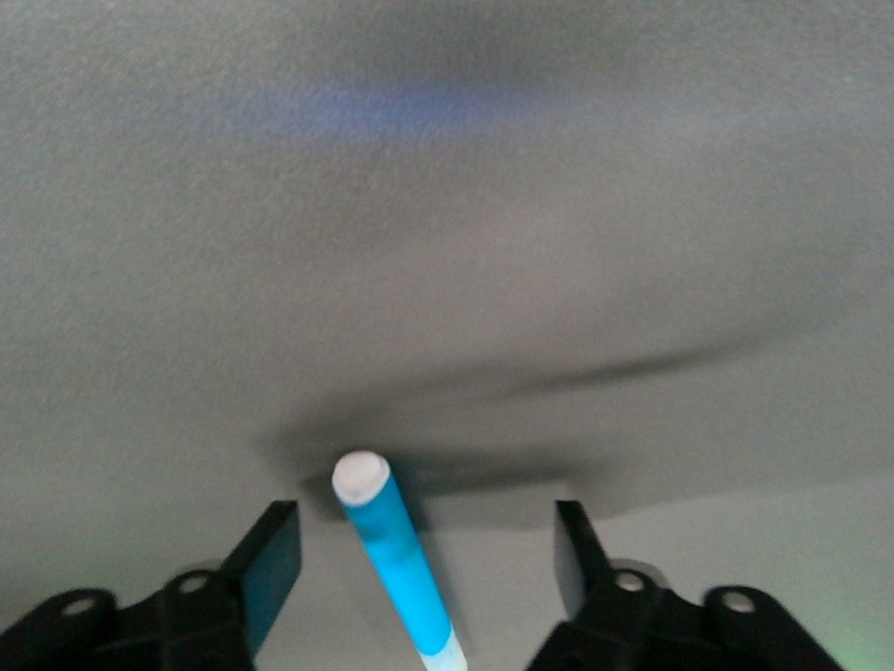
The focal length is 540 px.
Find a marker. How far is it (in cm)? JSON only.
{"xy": [394, 551], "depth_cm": 15.0}
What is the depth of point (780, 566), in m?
0.18
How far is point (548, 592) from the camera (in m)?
0.19
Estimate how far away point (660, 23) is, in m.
0.09
